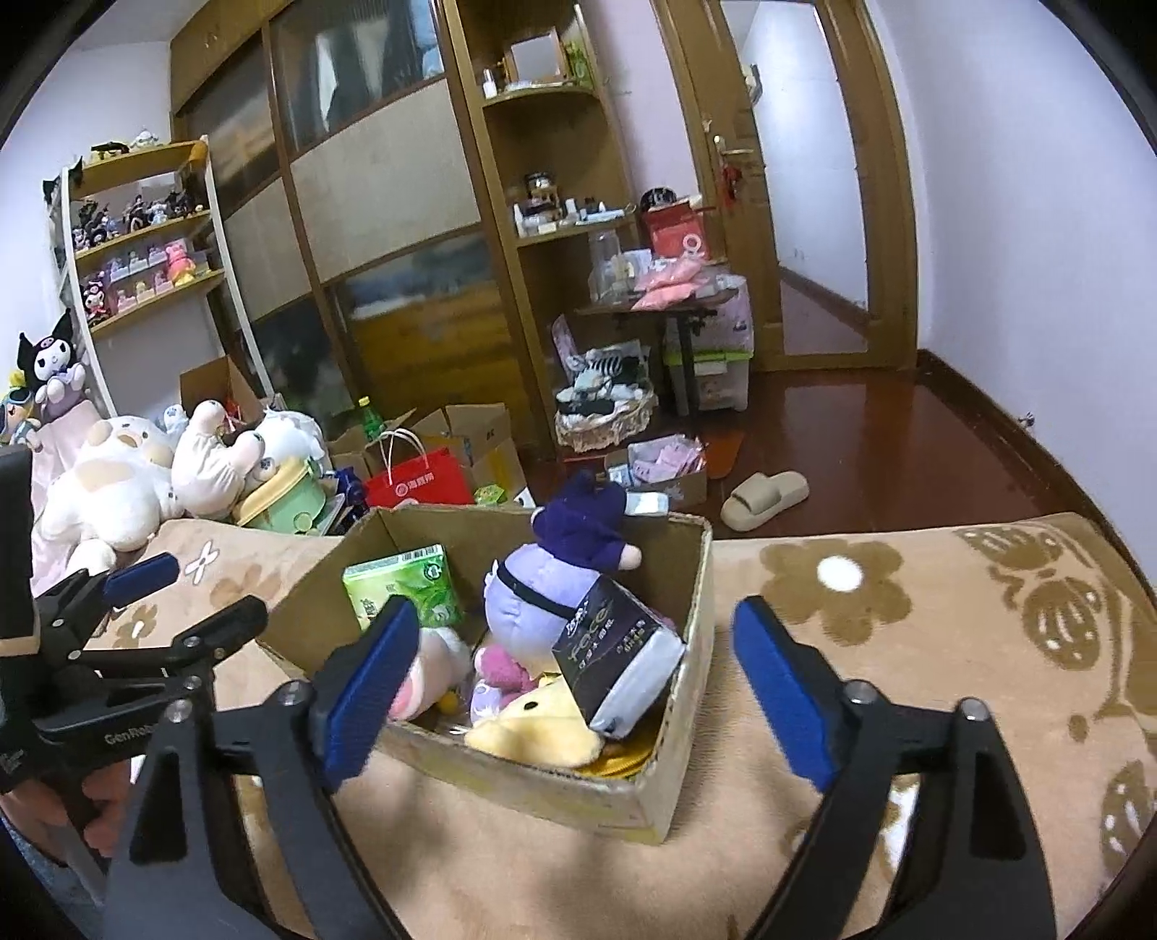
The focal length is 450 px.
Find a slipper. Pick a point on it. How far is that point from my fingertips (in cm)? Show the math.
Where the fingertips would meet: at (580, 603), depth ≈ 12.9 cm
Slipper: at (767, 496), depth ≈ 96.0 cm
Forward = object depth - fingertip depth = 96.0 - 12.9 = 83.1 cm
Right of the fingertips ≈ 43.6 cm
Down from the fingertips ≈ 0.0 cm
Total distance = √(forward² + right² + down²) = √(83.1² + 43.6² + 0.0²) = 93.8 cm
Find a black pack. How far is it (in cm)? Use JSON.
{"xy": [615, 651], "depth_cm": 15.5}
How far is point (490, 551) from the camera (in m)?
0.293
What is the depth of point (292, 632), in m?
0.235
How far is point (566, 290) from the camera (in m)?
1.335
